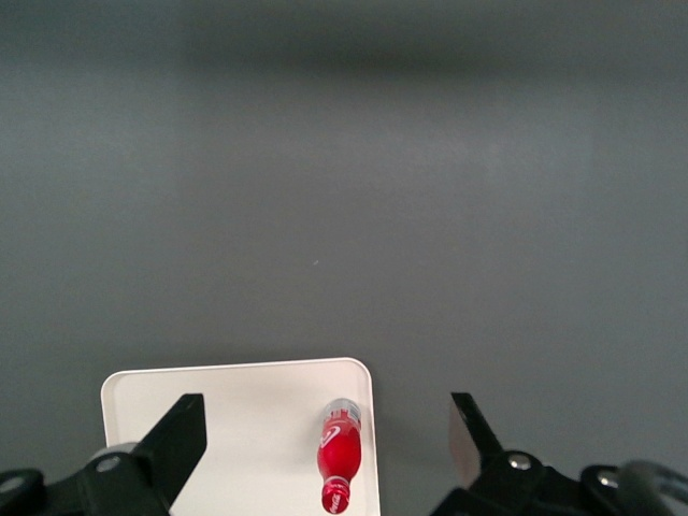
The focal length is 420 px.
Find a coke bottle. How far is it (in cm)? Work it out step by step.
Position in the image: (340, 440)
Edges: (317, 456), (360, 456)
Span in pixels = 360 - 317 = 43 px
Physical span ~ 4.9 cm
Distance from the camera = focal length * physical span / span in pixels = 420 * 4.9 / 43 = 47.9 cm
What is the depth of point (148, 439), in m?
0.112
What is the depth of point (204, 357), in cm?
57.8
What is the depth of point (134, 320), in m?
0.573
